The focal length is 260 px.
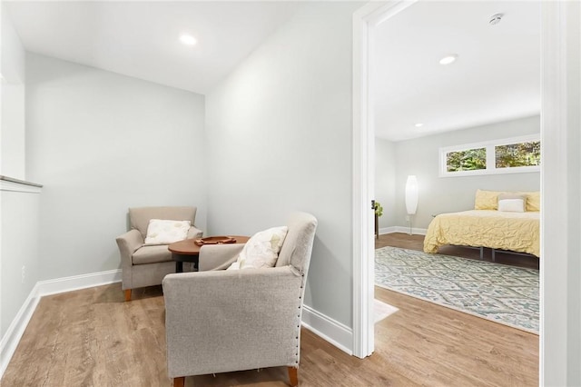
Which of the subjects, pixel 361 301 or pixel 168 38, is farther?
pixel 168 38

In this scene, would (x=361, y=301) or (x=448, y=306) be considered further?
(x=448, y=306)

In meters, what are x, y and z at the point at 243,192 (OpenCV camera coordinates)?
(-0.53, -0.02, 2.93)

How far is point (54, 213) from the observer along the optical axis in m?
2.81

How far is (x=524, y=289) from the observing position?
2.72 m

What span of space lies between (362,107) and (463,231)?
12.2 feet

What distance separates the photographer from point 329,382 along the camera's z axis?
1.39m

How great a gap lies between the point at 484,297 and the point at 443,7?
263 cm

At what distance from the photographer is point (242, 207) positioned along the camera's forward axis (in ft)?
9.71

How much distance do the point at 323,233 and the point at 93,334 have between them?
1.87 m

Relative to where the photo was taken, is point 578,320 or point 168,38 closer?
point 578,320

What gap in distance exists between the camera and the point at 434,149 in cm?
626

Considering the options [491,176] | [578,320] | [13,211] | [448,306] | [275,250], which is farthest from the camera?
[491,176]

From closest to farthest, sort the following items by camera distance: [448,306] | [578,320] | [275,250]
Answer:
[578,320] < [275,250] < [448,306]

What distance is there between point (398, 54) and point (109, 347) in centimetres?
364

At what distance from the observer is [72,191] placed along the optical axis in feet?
9.53

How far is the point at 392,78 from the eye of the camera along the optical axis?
3.34 metres

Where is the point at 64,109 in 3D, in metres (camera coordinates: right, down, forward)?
(-2.52, -0.94, 2.88)

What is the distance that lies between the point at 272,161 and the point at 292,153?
12.4 inches

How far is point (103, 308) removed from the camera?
2.38 metres

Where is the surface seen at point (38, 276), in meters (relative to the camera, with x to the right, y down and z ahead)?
(-2.63, 0.87, 2.69)

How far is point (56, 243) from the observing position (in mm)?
2818

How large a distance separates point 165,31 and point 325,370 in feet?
9.78
